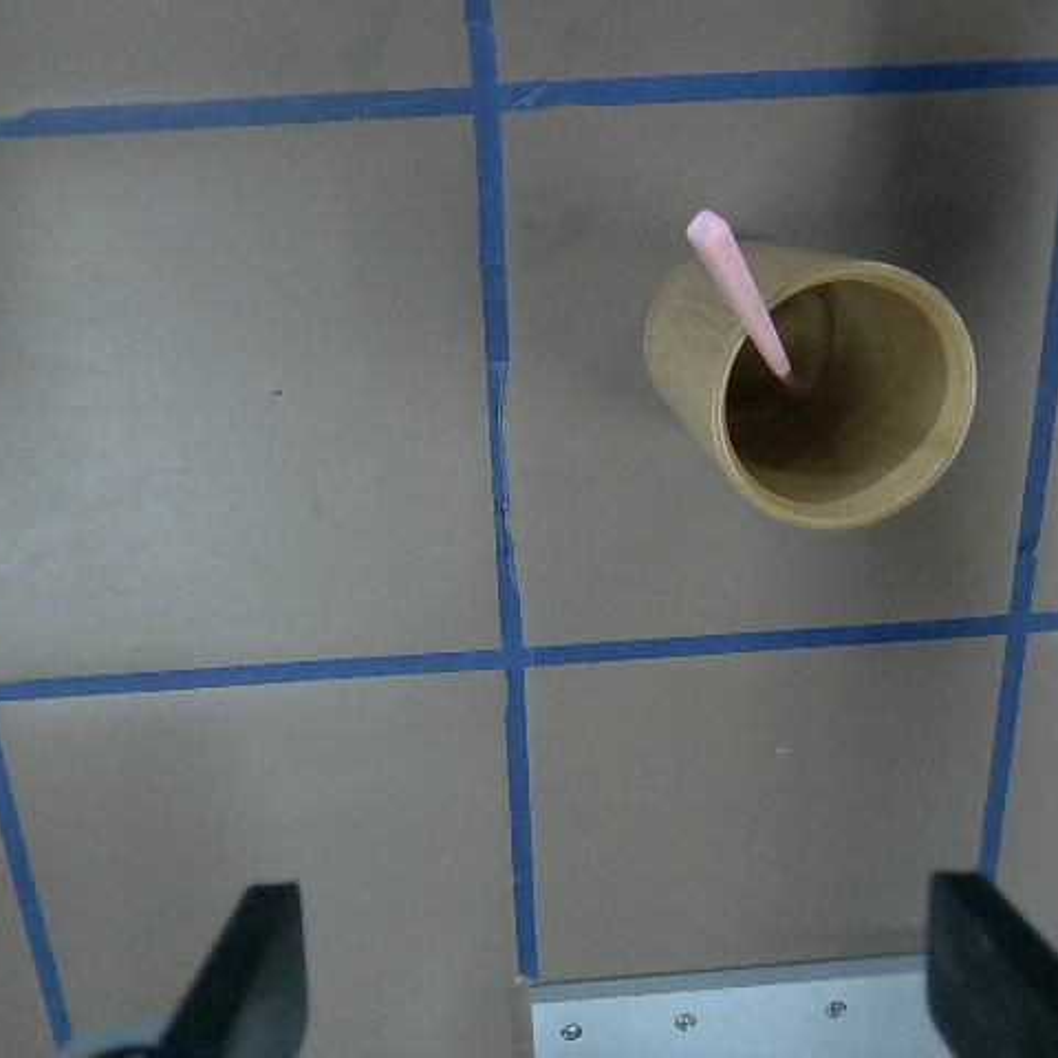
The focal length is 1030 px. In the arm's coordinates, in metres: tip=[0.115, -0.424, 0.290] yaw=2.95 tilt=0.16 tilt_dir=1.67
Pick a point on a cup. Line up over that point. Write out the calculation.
Cup: at (829, 457)
Where the gripper would land: (529, 483)
Gap right in the image ~ 0.104 m
Gap up in the image ~ 0.023 m
Image right, in the arm's axes = (cos(yaw), sin(yaw)) = (cos(2.95), sin(2.95)) = (-0.982, 0.190)
Image up, in the arm's axes = (-sin(yaw), cos(yaw)) = (-0.190, -0.982)
Move = gap right * image right + gap up * image up = 0.104 * (-0.982, 0.190) + 0.023 * (-0.190, -0.982) = (-0.106, -0.003) m
New position = tip + move = (0.115, -0.424) + (-0.106, -0.003) = (0.009, -0.427) m
Length of the move = sqrt((-0.106)**2 + (-0.003)**2) = 0.106 m
Lined up before moving (within 0.02 m)? 0.106 >= 0.02, so no
